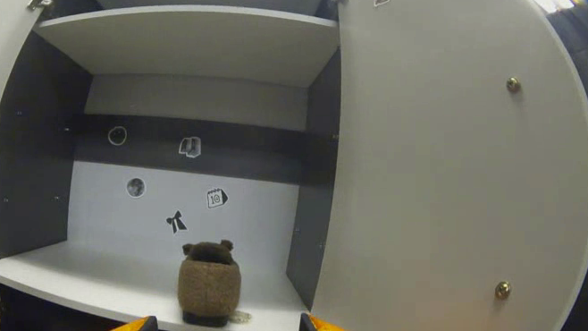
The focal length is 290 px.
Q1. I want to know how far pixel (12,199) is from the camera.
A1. I'd estimate 291 mm.

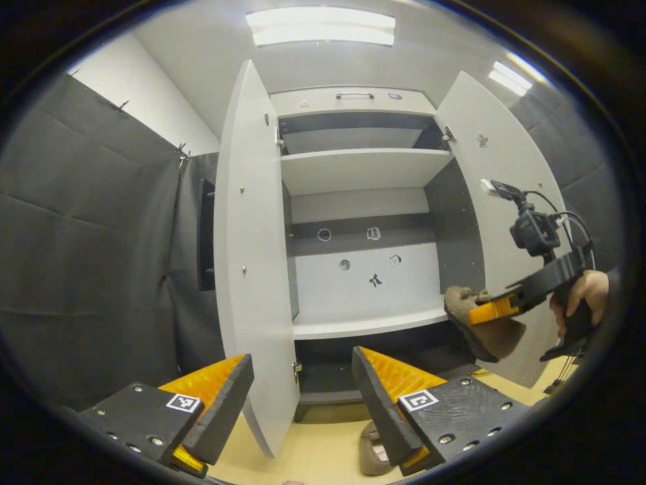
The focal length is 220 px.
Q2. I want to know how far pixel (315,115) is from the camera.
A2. I'd estimate 507 mm.

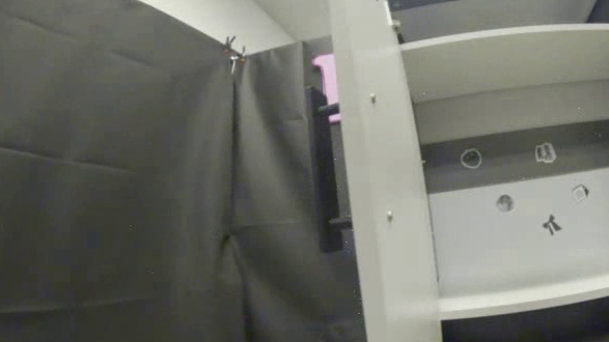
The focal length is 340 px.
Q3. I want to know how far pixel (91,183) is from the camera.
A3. I'd estimate 769 mm.

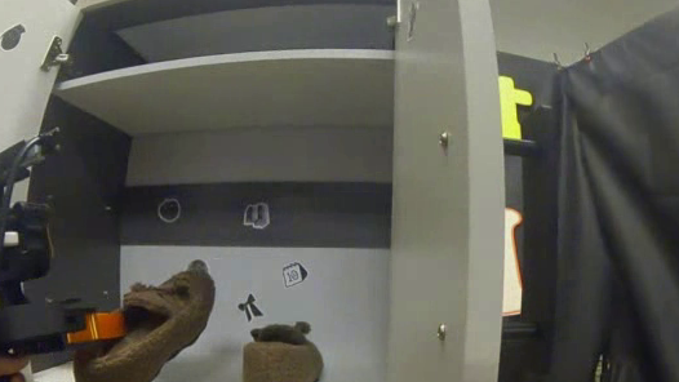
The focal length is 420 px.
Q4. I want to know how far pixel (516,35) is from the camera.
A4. I'd estimate 1333 mm.

